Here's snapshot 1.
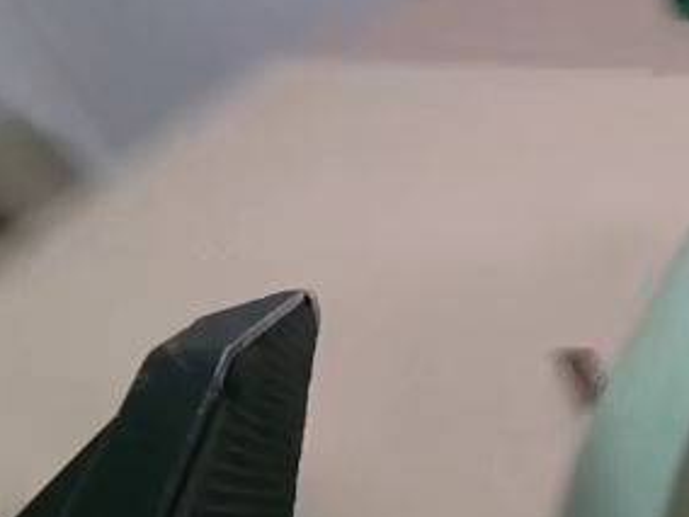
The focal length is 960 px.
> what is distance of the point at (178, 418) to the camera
2.9 inches
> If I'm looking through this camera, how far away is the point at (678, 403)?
3.9 inches
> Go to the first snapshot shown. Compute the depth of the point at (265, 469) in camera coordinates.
3.3 inches
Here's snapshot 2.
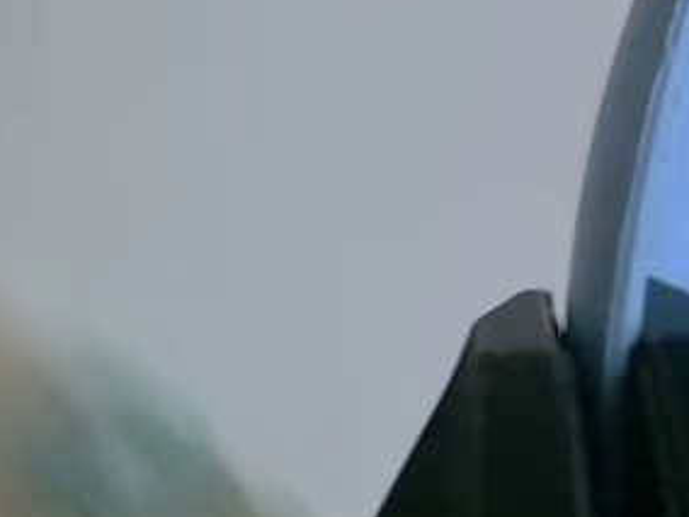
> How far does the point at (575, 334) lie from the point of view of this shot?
3.2 inches
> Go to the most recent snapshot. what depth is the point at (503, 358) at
2.9 inches
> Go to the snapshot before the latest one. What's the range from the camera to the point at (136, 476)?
2.7 inches
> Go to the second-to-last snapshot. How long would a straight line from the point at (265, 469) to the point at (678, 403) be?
1.8 inches
